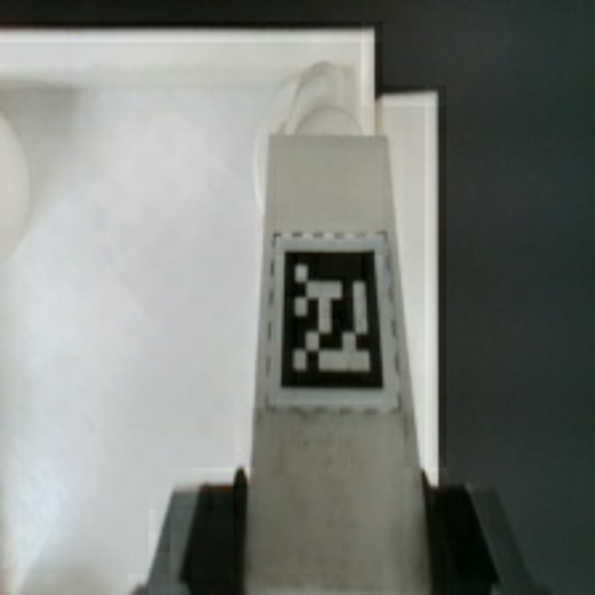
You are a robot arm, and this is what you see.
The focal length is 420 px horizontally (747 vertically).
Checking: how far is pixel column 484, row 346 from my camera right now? Approximately 0.192 m.
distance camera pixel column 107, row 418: Approximately 0.166 m.
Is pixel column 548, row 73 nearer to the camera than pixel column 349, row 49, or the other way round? Pixel column 349, row 49.
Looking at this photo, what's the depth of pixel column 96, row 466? Approximately 0.167 m.
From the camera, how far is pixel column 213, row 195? Approximately 0.166 m.
